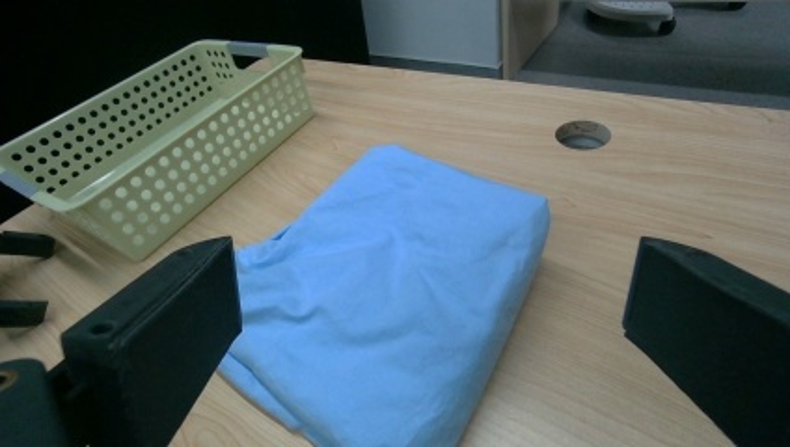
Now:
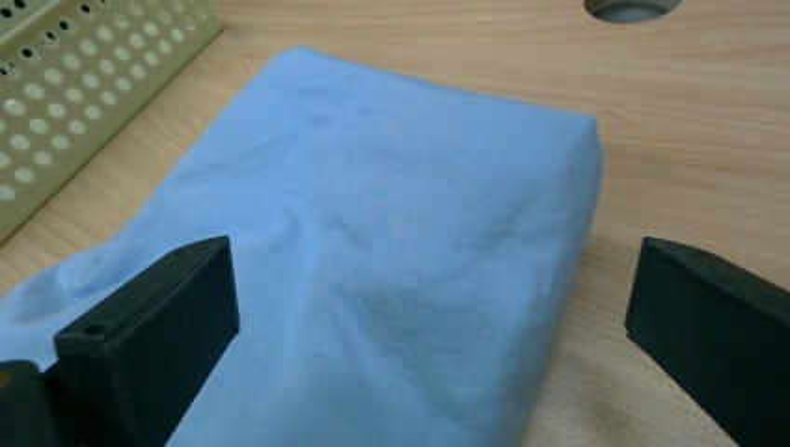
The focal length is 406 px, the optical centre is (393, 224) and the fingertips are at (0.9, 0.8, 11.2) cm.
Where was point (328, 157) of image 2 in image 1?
[412, 205]
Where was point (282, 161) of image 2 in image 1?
[383, 204]
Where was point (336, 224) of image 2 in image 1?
[416, 238]
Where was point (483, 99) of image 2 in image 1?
[496, 184]
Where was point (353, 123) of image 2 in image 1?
[427, 189]
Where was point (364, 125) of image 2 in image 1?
[433, 191]
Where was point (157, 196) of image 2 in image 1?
[304, 217]
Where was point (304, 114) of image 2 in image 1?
[397, 181]
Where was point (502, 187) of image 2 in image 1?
[503, 224]
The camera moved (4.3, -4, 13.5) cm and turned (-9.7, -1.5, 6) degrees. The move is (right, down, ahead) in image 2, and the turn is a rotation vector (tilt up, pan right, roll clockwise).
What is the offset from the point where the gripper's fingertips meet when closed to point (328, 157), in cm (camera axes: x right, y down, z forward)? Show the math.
In image 1: (412, 205)
Lens distortion: small
Without the rotation = (412, 205) rotated by (9.7, 1.5, -6) degrees = (417, 132)
Parallax in x = 417 − 328 = 89 px
Pixels from centre = 417 − 393 = 24 px
Depth = (focal length × move right − pixels from centre × move ahead) ÷ parallax = (406 × 4.3 − 24 × 13.5) ÷ 89 = (1745.8 − 324) ÷ 89 = 1421.8 ÷ 89 = 16.0 cm
Right of the camera = (x − centre x) × depth ÷ focal length = (328 − 393) × 16.0 ÷ 406 = -2.6 cm
Down from the camera = (y − centre y) × depth ÷ focal length = (157 − 224) × 16.0 ÷ 406 = -2.6 cm
From the fingertips = (right, down, depth) − fingertips = (-2.6, -2.6, 16.0) − (0.9, 0.8, 11.2) = (-3.5, -3.4, 4.8) cm
Between the fingers? no
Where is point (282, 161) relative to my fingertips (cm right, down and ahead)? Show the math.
In image 1: (383, 204)
Lens distortion: small
Without the rotation = (383, 204) rotated by (9.7, 1.5, -6) degrees = (388, 135)
Parallax in x = 388 − 282 = 106 px
Pixels from centre = 388 − 393 = -5 px
Depth = (focal length × move right − pixels from centre × move ahead) ÷ parallax = (406 × 4.3 − (-5) × 13.5) ÷ 106 = (1745.8 − (-67.5)) ÷ 106 = 1813.3 ÷ 106 = 17.1 cm
Right of the camera = (x − centre x) × depth ÷ focal length = (282 − 393) × 17.1 ÷ 406 = -4.7 cm
Down from the camera = (y − centre y) × depth ÷ focal length = (161 − 224) × 17.1 ÷ 406 = -2.7 cm
From the fingertips = (right, down, depth) − fingertips = (-4.7, -2.7, 17.1) − (0.9, 0.8, 11.2) = (-5.6, -3.5, 5.9) cm
Between the fingers? no
